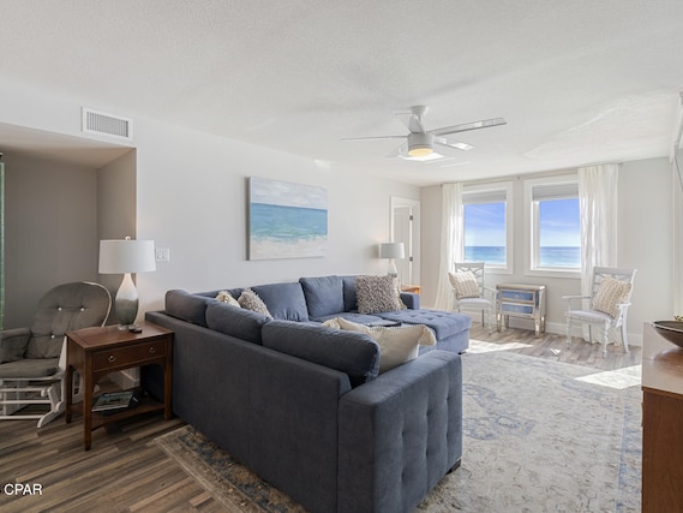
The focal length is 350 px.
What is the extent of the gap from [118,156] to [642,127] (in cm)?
505

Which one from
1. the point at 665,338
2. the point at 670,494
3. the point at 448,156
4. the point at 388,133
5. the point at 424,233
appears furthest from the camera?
the point at 424,233

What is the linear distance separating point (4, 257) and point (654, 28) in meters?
5.22

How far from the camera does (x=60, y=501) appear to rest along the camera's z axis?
183cm

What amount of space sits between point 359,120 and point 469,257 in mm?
4026

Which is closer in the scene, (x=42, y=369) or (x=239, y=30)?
(x=239, y=30)

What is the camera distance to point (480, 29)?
6.15 feet

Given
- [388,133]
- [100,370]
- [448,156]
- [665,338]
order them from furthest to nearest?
[448,156], [388,133], [100,370], [665,338]

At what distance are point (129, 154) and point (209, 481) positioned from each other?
2814 millimetres

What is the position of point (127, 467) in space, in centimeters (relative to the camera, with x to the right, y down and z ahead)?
(-129, 127, 212)

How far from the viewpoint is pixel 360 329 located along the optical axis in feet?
6.55

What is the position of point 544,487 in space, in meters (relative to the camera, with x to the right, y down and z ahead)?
(1.12, 1.27, 1.95)

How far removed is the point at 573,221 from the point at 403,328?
4791 millimetres

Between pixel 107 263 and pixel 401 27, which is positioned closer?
pixel 401 27

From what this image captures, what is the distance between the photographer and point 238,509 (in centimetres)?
176

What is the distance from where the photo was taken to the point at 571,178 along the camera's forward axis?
5244mm

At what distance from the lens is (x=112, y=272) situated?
8.44 ft

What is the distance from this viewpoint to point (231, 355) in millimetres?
2126

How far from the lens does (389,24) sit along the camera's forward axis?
6.05 ft

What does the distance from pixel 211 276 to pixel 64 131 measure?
171 centimetres

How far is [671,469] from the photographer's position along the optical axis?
1.25 m

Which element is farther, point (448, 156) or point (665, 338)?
point (448, 156)

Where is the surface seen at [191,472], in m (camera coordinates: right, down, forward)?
(-0.88, 1.26, 2.06)
